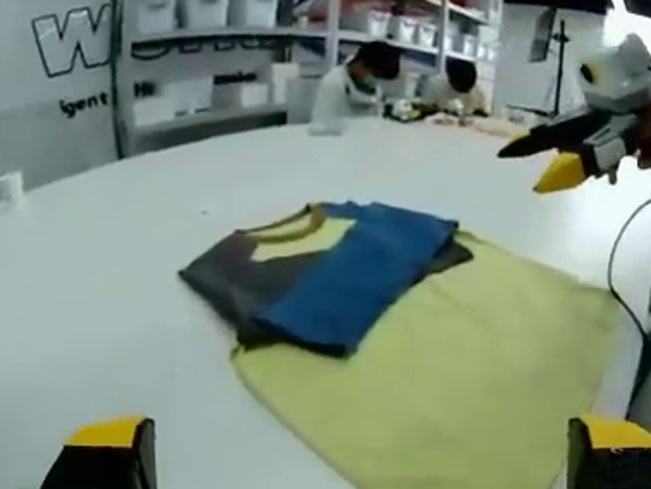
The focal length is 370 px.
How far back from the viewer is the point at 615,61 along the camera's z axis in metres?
0.22

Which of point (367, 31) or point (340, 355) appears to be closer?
point (340, 355)

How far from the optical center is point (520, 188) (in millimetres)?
692

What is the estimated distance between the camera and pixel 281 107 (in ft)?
7.93

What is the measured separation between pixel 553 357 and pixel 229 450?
0.901 ft

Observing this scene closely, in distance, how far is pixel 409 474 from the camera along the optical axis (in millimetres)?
189

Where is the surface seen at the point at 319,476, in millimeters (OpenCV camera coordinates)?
(-7, 141, 191)

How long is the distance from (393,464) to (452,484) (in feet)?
0.13

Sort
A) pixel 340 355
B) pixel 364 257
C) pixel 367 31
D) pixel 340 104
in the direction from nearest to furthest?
pixel 340 355, pixel 364 257, pixel 340 104, pixel 367 31

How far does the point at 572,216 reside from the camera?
562 millimetres

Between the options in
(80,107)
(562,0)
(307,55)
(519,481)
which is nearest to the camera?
(519,481)

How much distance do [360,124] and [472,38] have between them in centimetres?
352.5

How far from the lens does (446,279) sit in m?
0.38

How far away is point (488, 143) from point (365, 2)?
306.6cm

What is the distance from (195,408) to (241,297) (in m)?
0.13

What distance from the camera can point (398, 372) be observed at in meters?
0.27

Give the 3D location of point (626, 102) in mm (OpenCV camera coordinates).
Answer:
(270, -137, 232)

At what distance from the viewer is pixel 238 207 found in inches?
22.57

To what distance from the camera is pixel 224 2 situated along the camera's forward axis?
1.83m

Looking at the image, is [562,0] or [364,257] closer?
[364,257]

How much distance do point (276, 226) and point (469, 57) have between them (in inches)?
170.43

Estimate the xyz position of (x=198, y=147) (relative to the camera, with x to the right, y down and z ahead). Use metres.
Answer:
(-0.381, -0.288, 1.019)
